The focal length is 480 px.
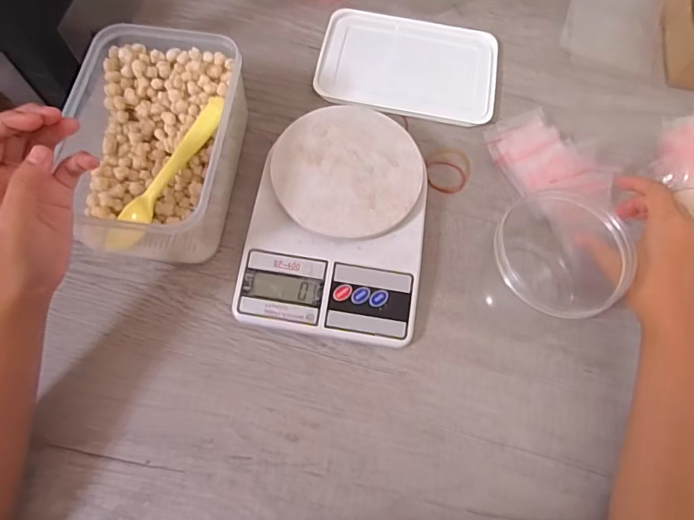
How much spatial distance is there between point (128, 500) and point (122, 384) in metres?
0.085

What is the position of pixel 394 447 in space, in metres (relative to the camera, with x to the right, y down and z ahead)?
(0.037, 0.147, 0.386)

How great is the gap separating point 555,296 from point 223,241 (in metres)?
0.305

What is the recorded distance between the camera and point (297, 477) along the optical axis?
37.2cm

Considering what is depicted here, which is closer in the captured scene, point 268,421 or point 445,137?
point 268,421

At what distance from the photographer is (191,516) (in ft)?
1.179

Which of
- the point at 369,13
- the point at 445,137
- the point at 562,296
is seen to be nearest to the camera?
the point at 562,296

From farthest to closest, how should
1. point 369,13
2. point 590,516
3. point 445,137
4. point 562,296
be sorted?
point 369,13, point 445,137, point 562,296, point 590,516

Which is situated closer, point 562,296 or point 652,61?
point 562,296

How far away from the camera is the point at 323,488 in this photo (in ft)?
1.221

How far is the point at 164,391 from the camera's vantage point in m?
0.390

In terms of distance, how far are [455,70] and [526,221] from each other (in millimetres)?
190

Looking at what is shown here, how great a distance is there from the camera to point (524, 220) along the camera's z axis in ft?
1.501

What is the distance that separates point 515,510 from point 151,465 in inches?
11.05

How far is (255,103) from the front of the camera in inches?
18.92

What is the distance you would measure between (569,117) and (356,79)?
0.232 m

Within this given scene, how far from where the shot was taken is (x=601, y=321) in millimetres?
434

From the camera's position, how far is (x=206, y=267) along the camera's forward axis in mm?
429

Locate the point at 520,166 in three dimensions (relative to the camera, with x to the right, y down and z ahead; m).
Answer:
(0.168, -0.091, 0.463)

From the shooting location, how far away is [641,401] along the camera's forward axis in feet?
1.183

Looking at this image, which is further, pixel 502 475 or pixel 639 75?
pixel 639 75

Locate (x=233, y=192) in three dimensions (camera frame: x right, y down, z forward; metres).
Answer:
(-0.109, -0.065, 0.451)

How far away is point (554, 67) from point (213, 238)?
41.6 cm
